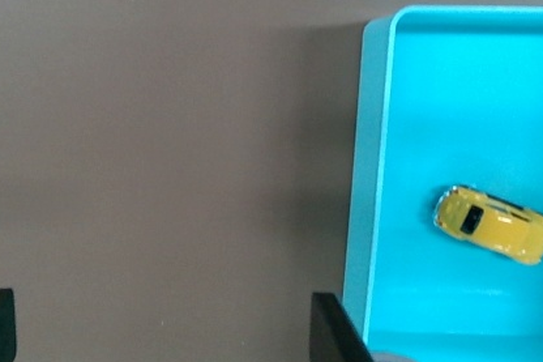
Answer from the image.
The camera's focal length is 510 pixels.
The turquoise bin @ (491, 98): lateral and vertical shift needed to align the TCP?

Roughly 10.7 inches to the right and 1.8 inches up.

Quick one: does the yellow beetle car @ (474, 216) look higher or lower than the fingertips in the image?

In the image, the yellow beetle car @ (474, 216) appears higher than the fingertips.

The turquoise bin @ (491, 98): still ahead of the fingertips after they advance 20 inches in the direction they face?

Nope.

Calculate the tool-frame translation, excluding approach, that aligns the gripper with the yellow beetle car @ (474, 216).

The in-plane displacement from the gripper axis to the yellow beetle car @ (474, 216) amounts to 9.9 inches to the right and 2.2 inches down.

